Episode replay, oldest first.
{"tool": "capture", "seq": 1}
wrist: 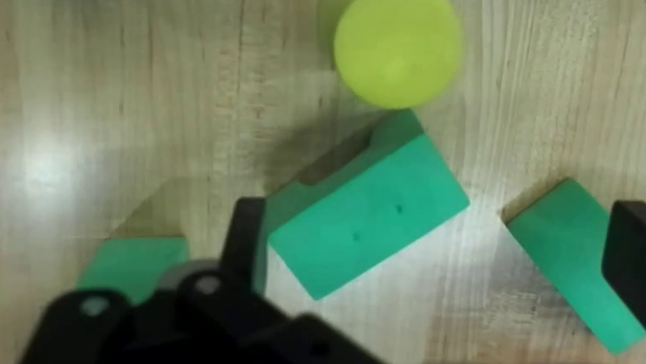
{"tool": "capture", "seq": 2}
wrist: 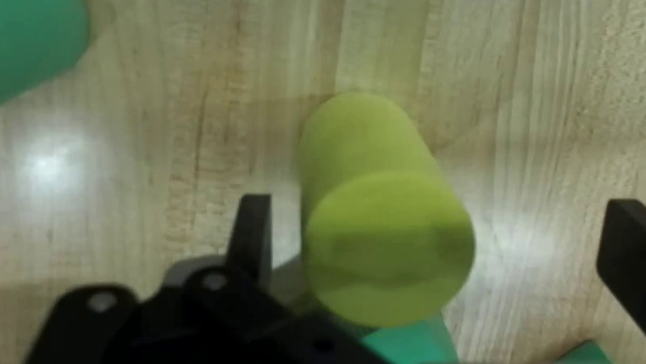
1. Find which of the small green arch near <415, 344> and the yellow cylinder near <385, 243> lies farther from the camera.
The small green arch.
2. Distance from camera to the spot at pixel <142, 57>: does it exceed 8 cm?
Yes.
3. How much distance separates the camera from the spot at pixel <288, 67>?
19.8 cm.
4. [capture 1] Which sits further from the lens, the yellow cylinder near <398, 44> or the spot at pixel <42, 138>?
The spot at pixel <42, 138>.
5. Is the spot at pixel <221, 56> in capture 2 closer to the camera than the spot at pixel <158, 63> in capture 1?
Yes.
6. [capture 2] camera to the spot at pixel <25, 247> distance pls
22.0 cm.
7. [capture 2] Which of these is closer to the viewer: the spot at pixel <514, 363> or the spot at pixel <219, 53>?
The spot at pixel <219, 53>.
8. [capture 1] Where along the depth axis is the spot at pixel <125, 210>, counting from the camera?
27.9 cm.
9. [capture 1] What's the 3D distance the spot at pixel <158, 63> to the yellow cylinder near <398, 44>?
11.9 cm.
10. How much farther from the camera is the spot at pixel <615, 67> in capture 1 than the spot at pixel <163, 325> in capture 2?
15.3 cm.
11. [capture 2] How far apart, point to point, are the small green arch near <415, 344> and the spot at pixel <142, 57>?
12.4 cm.
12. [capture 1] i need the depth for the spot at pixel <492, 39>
25.8 cm.
